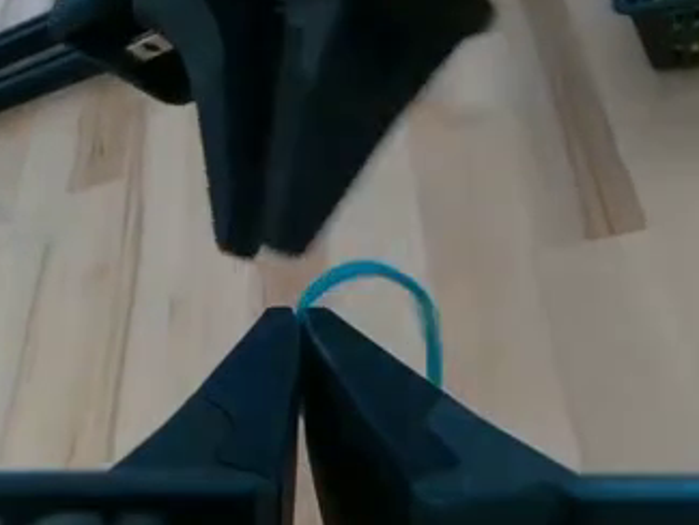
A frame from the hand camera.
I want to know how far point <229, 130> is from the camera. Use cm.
17.0 centimetres
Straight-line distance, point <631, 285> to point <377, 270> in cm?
10.1 centimetres
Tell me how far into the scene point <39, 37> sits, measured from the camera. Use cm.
50.2 centimetres
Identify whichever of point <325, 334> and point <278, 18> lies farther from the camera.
point <278, 18>
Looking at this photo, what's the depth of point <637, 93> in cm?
32.4 centimetres
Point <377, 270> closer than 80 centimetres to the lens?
yes
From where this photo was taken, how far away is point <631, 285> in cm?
28.5 centimetres
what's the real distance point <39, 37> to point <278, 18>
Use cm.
39.2 centimetres
